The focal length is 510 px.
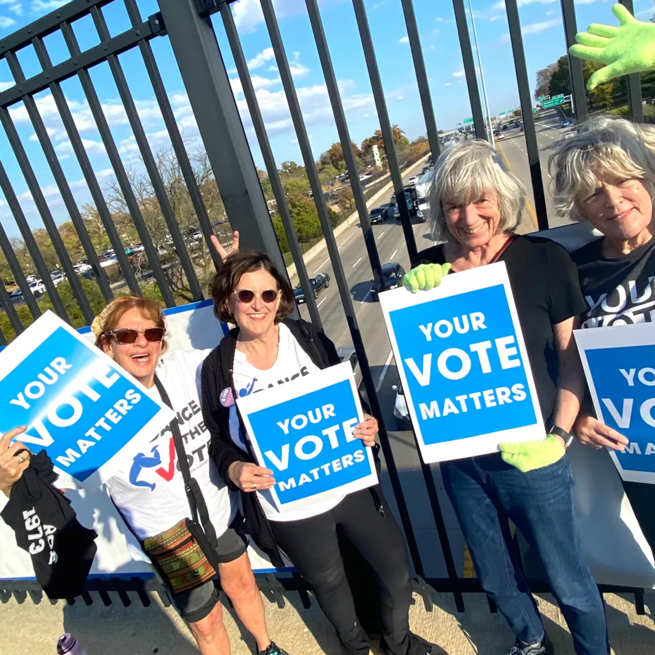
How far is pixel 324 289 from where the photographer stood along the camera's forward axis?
81.5 ft

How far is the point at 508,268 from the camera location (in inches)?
73.7

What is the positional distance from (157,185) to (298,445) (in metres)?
1.42

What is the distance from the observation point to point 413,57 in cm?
212

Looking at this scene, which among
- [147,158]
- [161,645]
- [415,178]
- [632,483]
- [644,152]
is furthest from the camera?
[415,178]

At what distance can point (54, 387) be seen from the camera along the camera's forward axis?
2164 mm

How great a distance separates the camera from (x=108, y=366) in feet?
7.16

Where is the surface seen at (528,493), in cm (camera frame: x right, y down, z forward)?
(79, 65, 200)

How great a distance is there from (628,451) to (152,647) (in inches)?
117

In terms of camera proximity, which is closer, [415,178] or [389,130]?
[389,130]

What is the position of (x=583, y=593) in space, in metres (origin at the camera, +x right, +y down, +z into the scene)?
(1.06, 1.10, 2.11)

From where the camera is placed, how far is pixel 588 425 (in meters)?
2.04

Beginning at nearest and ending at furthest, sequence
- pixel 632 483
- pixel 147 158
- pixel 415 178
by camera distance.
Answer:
pixel 632 483
pixel 147 158
pixel 415 178

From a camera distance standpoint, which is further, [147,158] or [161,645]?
[161,645]

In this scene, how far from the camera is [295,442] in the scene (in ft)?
7.02

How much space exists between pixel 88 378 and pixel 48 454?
37 centimetres

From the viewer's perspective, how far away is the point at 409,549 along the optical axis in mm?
3162

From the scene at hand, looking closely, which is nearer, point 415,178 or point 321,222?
point 321,222

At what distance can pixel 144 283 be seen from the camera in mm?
20701

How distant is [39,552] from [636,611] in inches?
113

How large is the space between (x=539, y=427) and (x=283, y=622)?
2.14 metres

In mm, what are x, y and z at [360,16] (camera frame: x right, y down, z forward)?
(139, -1291, 2116)

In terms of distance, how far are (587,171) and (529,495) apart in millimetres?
1227
